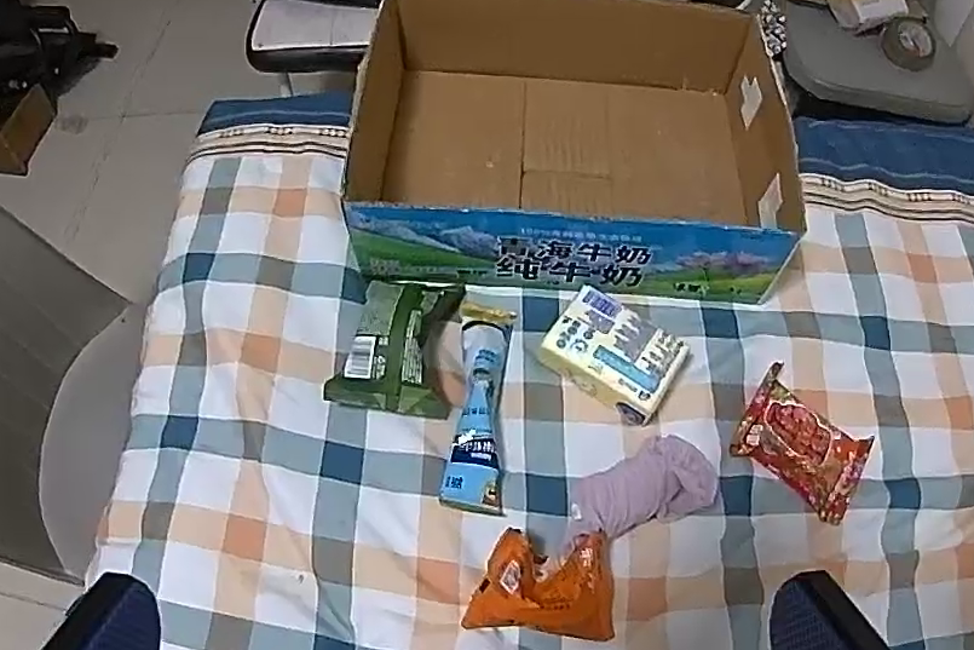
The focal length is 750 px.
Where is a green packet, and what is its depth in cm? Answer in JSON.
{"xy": [380, 374], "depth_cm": 49.8}
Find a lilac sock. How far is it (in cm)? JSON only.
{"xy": [669, 478], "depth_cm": 47.1}
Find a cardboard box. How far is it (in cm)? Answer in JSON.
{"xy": [554, 139], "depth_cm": 63.5}
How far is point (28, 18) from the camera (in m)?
1.521
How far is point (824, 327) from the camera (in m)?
0.549
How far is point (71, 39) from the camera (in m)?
1.573
